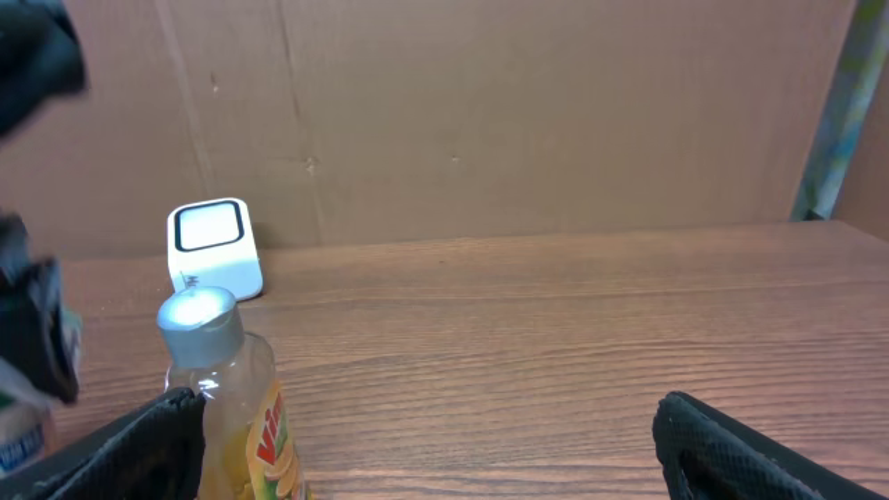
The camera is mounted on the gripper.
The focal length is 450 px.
Query: Tool tip moves 4cm along its heading. Still short of the bottle at (224, 359) afterwards? Format: JSON
Result: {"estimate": true}
Query: Can you confirm the bottle at (224, 359) lies to the right of the end effector? Format: JSON
Result: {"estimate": false}
